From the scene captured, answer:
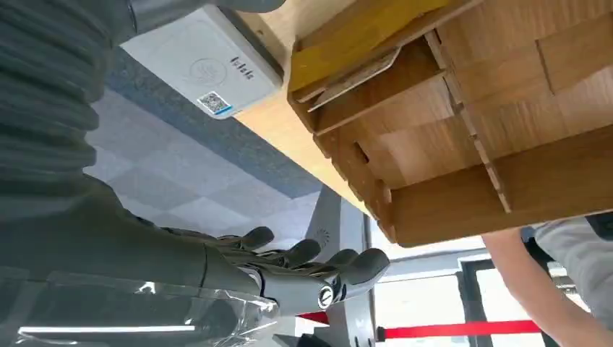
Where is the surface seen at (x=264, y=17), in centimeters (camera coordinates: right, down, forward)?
(-3.4, -12.7, 25.0)

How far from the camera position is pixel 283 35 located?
10.30 inches

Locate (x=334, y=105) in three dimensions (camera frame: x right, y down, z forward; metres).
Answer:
(0.021, -0.054, 0.240)

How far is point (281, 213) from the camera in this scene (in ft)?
7.538

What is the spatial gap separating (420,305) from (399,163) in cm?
311.4

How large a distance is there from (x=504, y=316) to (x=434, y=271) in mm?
648

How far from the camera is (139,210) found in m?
2.390

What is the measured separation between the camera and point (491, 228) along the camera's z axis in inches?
9.49

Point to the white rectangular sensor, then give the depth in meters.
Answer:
[202,69], 0.255 meters

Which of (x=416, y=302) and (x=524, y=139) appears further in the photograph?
(x=416, y=302)

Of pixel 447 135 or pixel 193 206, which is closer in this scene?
pixel 447 135

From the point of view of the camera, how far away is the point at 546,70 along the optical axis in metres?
0.198

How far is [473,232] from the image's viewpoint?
24.8 cm

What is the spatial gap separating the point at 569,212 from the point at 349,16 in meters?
0.209

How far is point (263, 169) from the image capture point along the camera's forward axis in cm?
183.1

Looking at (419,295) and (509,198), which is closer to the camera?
(509,198)

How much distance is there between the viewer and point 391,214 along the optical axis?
30.5 cm

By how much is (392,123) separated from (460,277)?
3.115 metres
